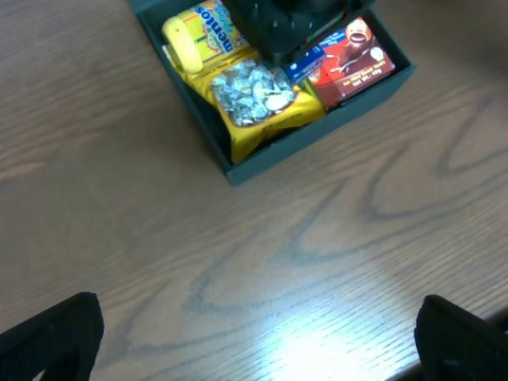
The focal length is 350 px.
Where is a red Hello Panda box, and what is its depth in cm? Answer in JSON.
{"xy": [357, 64], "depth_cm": 31.3}
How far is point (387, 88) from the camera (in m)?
0.323
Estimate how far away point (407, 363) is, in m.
0.346
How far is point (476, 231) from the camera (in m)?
0.367
